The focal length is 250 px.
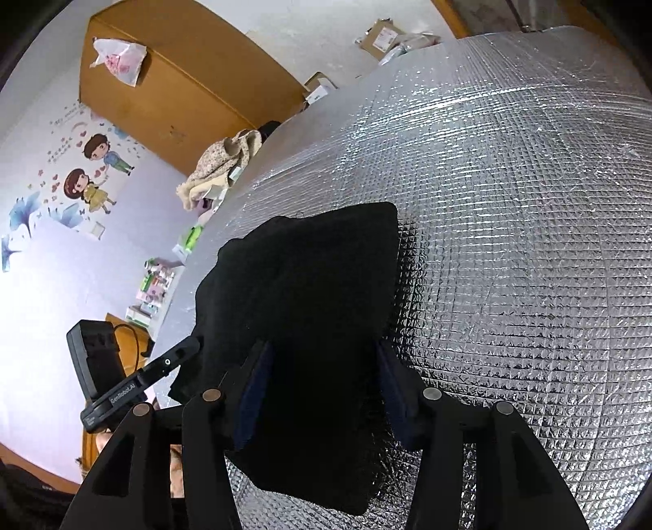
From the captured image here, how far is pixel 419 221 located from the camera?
0.155m

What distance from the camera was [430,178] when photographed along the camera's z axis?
0.164 m

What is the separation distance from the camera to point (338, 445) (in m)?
0.106

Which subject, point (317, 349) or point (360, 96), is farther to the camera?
point (360, 96)

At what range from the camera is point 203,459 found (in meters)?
0.045

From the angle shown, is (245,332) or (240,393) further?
(245,332)

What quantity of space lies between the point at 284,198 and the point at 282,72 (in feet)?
4.548

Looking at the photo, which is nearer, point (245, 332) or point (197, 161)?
point (245, 332)

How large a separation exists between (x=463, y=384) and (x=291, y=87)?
1.610m

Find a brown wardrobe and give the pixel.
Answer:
(163, 89)

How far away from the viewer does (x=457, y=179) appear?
0.147m

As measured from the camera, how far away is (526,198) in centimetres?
10.6

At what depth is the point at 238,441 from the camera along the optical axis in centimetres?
6.1

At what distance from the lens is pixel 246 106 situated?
3.153 feet

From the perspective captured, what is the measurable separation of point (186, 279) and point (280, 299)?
0.434m

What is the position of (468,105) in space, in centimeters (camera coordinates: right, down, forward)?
(13.6, -16.7, 16.8)

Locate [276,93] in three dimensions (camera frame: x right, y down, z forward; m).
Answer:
(-0.268, -1.020, 1.081)

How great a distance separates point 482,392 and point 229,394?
0.103m
